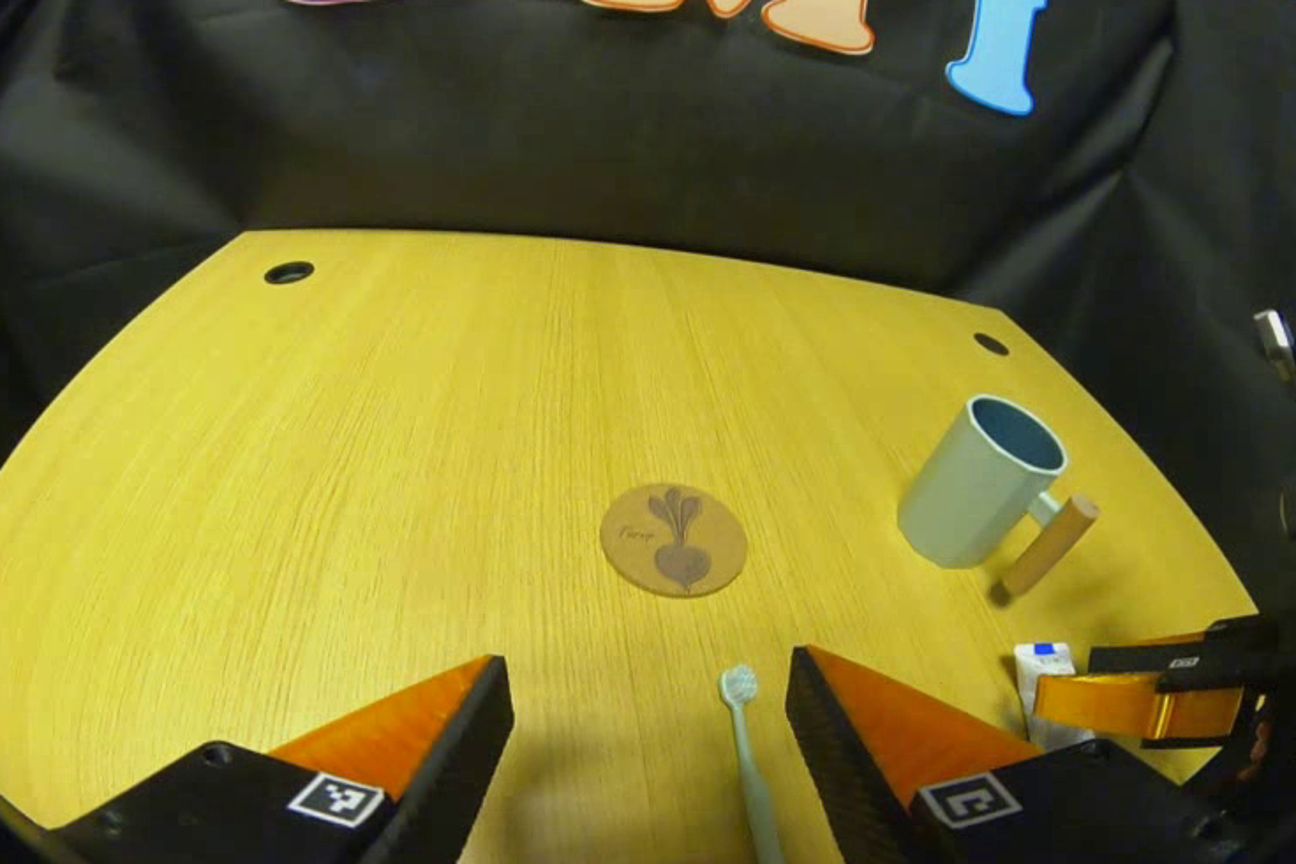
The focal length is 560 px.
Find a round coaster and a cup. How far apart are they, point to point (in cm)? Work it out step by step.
Round coaster: pixel (669, 528), depth: about 30.9 cm
Cup: pixel (990, 471), depth: about 27.7 cm
Difference across the image: about 18.3 cm
Depth difference = 30.9 - 27.7 = 3.2 cm
Distance = sqrt(difference across the image^2 + depth difference^2) = sqrt(18.3^2 + 3.2^2) = 18.6 cm
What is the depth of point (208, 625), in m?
0.189
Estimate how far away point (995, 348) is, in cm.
66.6
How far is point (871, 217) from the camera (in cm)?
66.8
